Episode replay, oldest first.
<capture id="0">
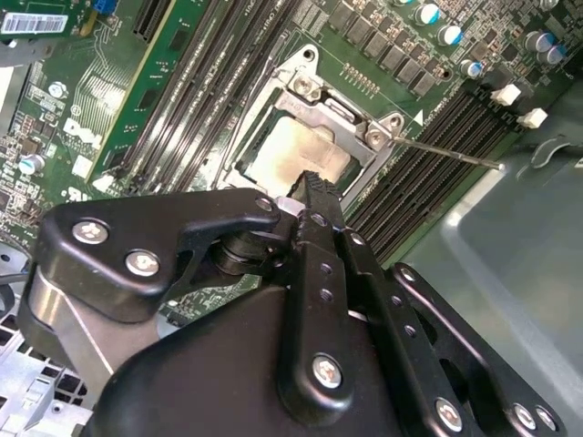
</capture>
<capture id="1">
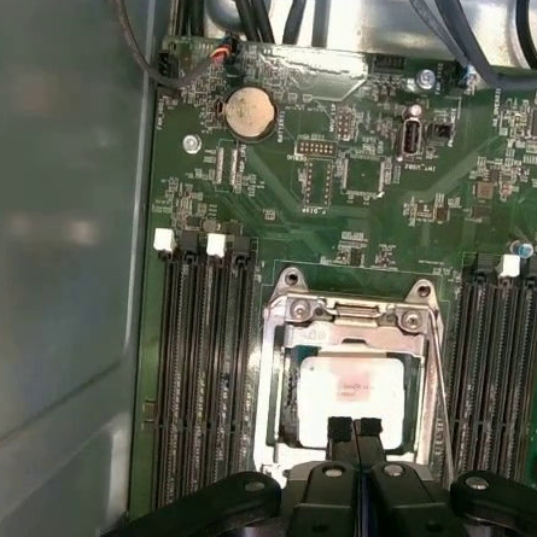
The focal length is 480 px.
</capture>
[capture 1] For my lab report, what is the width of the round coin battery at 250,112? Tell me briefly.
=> Maybe 0.8 inches.
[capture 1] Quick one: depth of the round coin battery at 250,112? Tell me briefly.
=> Somewhere near 7.6 inches.
